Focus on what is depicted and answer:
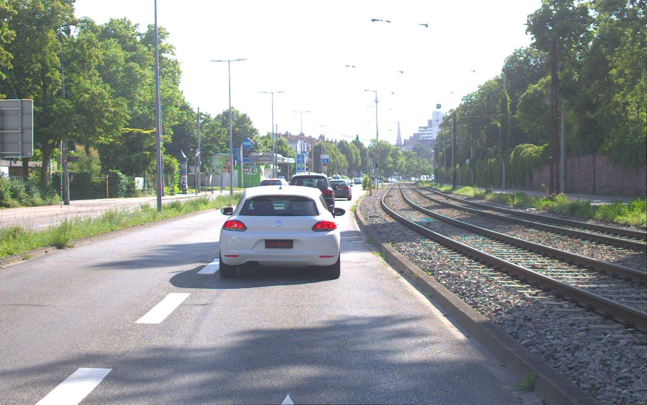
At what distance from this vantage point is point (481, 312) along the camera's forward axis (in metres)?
11.2

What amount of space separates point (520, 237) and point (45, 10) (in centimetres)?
5670

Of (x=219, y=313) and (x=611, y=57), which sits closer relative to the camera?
(x=219, y=313)

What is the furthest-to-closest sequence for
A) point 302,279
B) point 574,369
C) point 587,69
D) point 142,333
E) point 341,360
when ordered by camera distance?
point 587,69 → point 302,279 → point 142,333 → point 341,360 → point 574,369

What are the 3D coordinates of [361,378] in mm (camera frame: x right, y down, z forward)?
(296, 1317, 8507)

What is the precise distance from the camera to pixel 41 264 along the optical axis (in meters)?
18.7

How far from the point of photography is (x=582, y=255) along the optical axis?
18553mm

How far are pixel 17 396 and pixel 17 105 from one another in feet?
181

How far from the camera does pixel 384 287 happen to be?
49.5 ft

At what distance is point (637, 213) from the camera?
3144 cm

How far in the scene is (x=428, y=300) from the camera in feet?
44.1

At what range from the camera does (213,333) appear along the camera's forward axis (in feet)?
35.0

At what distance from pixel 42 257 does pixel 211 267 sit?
144 inches

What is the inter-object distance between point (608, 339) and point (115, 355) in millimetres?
3999

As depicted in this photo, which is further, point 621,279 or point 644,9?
point 644,9

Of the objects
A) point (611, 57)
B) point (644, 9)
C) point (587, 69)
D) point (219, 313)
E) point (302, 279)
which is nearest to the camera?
point (219, 313)

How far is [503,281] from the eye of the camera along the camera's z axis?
14395 millimetres

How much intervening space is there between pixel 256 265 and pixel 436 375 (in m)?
8.26

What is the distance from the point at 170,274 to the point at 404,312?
5.37 meters

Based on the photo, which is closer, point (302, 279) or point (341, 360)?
point (341, 360)

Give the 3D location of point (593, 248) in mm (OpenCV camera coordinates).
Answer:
(4828, 888, 20462)

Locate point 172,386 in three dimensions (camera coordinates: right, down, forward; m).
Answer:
(-1.04, 1.31, 8.09)

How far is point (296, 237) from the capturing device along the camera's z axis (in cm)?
1597
